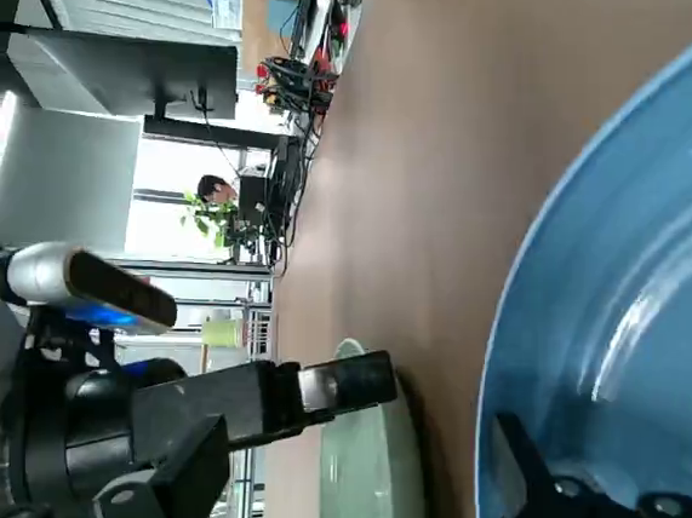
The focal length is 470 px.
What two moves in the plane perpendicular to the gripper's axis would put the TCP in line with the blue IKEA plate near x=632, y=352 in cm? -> Roughly 7.2 centimeters right and 3.3 centimeters up.
